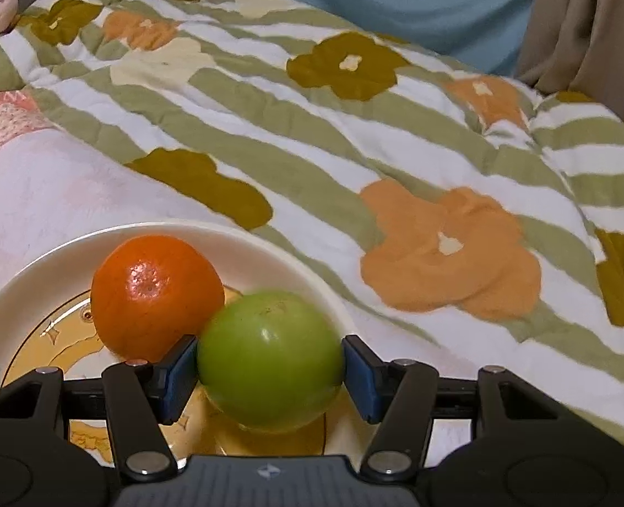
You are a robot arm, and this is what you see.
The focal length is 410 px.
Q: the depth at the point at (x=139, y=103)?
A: About 719 mm.
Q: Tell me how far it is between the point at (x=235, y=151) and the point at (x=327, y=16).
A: About 565 mm, straight-line.
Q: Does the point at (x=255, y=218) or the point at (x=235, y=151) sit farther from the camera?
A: The point at (x=235, y=151) sits farther back.
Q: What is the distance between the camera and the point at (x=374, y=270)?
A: Somewhere near 491 mm.
